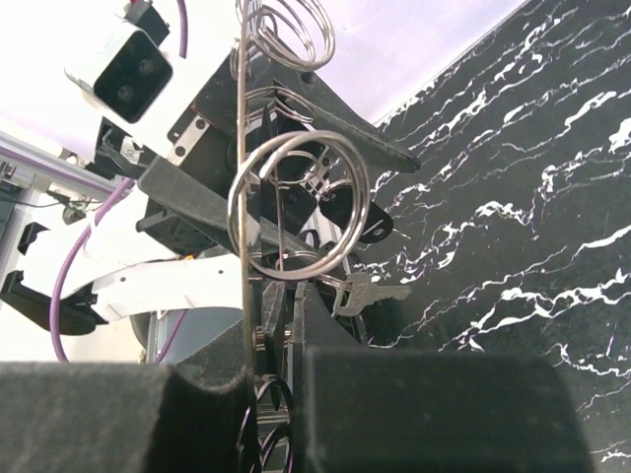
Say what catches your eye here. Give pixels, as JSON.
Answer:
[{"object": "plate", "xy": [242, 148]}]

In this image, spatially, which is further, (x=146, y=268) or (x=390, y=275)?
(x=390, y=275)

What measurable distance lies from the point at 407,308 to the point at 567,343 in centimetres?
17.8

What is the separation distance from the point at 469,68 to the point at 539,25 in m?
0.10

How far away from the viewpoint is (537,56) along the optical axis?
52.4cm

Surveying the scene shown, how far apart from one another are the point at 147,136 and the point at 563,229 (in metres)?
0.39

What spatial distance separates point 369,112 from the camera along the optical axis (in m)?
0.73

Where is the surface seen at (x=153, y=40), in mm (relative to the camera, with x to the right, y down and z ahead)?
(-87, -105, 228)

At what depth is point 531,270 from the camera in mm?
432

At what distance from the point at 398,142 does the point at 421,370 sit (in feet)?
2.09

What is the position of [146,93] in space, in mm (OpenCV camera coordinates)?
(-94, -79, 235)

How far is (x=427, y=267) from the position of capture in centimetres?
52.2

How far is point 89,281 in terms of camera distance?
0.45 metres

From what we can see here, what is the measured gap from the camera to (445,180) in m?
0.55

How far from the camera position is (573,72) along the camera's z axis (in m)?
0.48

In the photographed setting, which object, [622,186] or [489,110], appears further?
[489,110]

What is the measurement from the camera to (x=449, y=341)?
467 millimetres

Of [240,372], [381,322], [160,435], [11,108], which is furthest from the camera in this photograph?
[11,108]
